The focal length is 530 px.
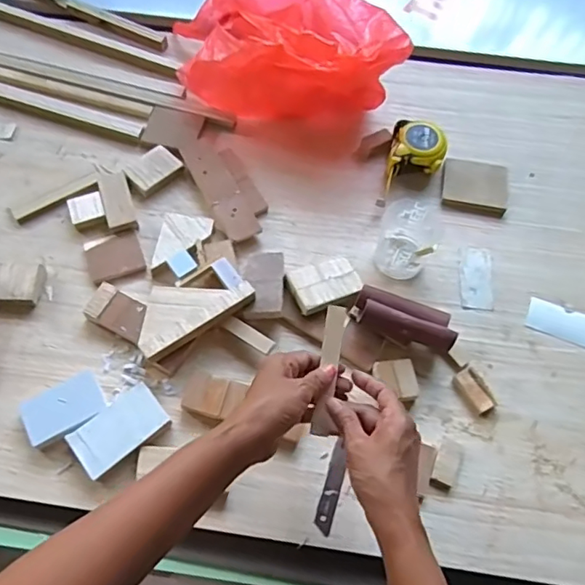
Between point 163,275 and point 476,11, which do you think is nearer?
point 163,275

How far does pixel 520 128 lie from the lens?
73.8 cm

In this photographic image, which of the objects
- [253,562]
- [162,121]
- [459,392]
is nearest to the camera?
[253,562]

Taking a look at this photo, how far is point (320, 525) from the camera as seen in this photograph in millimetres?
521

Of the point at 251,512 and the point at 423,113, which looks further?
the point at 423,113

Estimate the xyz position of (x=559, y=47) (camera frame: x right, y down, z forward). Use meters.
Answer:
(1.083, -0.998, 2.202)

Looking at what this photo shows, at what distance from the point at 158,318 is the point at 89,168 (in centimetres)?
25.4

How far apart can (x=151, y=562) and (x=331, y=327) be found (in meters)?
0.24

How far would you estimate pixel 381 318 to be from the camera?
1.884 feet

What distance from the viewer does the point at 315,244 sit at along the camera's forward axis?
65.7cm

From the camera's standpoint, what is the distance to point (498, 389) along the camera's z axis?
23.22 inches

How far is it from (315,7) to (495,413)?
1.745 ft

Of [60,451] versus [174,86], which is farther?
[174,86]

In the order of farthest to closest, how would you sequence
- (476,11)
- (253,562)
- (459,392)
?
(476,11), (459,392), (253,562)

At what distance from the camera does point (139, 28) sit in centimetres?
79.7

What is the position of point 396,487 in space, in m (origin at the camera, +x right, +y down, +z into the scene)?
(0.076, 0.144, 0.401)

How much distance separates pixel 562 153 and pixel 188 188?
497 millimetres

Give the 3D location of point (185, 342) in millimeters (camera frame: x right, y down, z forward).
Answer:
(-116, 54, 571)

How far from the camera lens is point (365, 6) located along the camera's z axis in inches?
26.38

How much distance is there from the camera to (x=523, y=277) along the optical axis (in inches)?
25.43

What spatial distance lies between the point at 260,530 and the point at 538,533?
10.29 inches

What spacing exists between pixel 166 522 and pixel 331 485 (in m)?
0.21

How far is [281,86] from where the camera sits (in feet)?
2.26
